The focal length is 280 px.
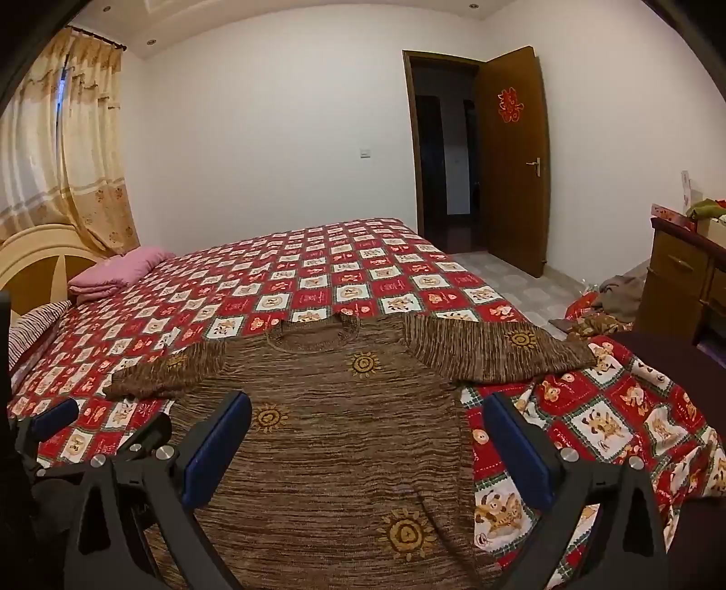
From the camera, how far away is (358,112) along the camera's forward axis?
1892 mm

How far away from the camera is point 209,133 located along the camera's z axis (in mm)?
1656

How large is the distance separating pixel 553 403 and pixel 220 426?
356 mm

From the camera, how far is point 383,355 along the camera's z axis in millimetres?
420

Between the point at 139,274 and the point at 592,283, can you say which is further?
the point at 592,283

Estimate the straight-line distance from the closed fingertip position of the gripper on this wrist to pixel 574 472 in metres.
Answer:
0.097

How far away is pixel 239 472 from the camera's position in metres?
0.254

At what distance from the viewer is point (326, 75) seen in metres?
1.679

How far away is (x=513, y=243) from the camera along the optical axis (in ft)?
7.494

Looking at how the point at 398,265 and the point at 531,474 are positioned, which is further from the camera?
the point at 398,265

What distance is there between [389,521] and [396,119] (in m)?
2.562

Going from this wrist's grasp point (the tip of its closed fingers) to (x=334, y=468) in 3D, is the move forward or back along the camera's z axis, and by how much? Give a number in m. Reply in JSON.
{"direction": "forward", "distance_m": 0.131}

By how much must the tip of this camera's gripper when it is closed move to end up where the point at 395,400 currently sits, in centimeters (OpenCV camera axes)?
(3.7, 7.5, 20.9)

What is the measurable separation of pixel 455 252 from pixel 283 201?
1778 millimetres

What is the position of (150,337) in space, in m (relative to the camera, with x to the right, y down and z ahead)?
(-0.561, 0.066, 0.567)

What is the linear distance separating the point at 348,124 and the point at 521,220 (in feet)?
5.542

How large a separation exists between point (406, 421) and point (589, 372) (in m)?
0.280

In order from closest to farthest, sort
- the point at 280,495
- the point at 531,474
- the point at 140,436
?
the point at 531,474, the point at 140,436, the point at 280,495

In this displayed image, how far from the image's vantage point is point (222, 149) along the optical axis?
5.760 ft

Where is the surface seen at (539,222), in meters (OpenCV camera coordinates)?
(1.420, -0.732, 1.870)

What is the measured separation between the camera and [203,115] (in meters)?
1.564

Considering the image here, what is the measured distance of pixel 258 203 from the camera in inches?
80.36

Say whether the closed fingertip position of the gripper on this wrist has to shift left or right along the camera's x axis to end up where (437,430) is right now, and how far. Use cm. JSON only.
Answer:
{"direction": "right", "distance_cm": 8.0}

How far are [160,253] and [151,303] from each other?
32.93 inches

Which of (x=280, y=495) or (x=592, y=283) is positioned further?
(x=592, y=283)

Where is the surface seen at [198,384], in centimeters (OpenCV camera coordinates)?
(-26.5, 11.5, 37.7)

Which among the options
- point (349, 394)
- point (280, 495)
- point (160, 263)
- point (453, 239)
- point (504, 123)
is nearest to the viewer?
point (280, 495)
